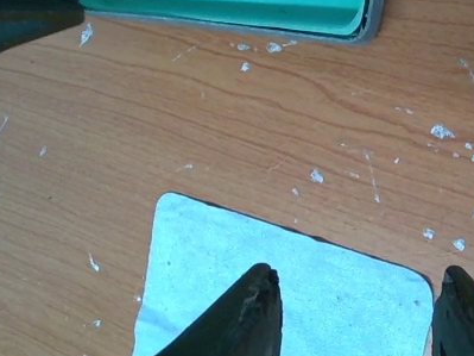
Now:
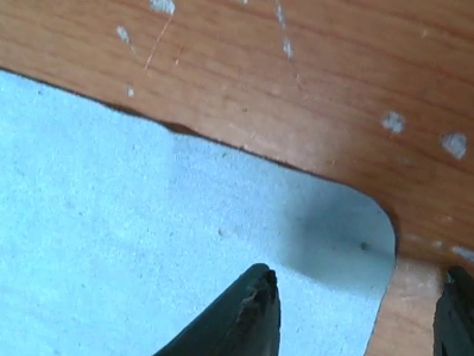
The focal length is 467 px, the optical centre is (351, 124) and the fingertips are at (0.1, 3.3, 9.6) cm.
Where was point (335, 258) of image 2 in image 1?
[401, 310]
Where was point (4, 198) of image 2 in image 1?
[212, 282]
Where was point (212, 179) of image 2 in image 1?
[335, 266]
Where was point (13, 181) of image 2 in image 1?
[220, 271]
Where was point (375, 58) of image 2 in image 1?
[418, 203]
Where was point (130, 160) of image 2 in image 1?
[291, 257]
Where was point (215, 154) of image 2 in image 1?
[338, 252]
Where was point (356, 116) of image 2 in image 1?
[410, 230]
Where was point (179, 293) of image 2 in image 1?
[310, 338]
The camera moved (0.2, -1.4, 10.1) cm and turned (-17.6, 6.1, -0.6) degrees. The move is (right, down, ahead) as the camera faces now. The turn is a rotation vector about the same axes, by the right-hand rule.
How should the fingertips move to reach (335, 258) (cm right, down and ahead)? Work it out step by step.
Same point in image 1: (401, 310)
Lens distortion: small
Corrected for the turn = (401, 310) rotated by (17.6, -6.1, 0.6) degrees = (348, 157)
Parallax in y = 157 - 258 = -101 px
Pixels from centre = 157 - 124 = 33 px
Depth = (focal length · move down - pixels from centre · move ahead) / parallax = (467 · (-1.4) - 33 · 10.1) / (-101) = (-653.8 - 333.3) / (-101) = -987.1 / (-101) = 9.8 cm
Right of the camera = (x - centre x) · depth / focal length = (335 - 351) · 9.8 / 467 = -0.3 cm
Down from the camera = (y - centre y) · depth / focal length = (258 - 124) · 9.8 / 467 = 2.8 cm
From the fingertips = (right, down, depth) - fingertips = (-0.3, 2.8, 9.8) - (0.1, 3.3, 9.6) = (-0.4, -0.5, 0.2) cm
Would the fingertips close on that exact spot? yes
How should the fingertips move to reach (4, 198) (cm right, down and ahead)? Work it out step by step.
Same point in image 1: (212, 282)
Lens distortion: small
Corrected for the turn = (212, 282) rotated by (17.6, -6.1, 0.6) degrees = (164, 134)
Parallax in x = 164 - 4 = 160 px
Pixels from centre = 164 - 351 = -187 px
Depth = (focal length · move right - pixels from centre · move ahead) / parallax = (467 · 0.2 - (-187) · 10.1) / 160 = (93.4 - (-1888.7)) / 160 = 1982.1 / 160 = 12.4 cm
Right of the camera ≈ -9.4 cm
Down from the camera ≈ 2.0 cm
From the fingertips = (right, down, depth) - fingertips = (-9.4, 2.0, 12.4) - (0.1, 3.3, 9.6) = (-9.5, -1.3, 2.8) cm
Would the fingertips close on that exact spot? no
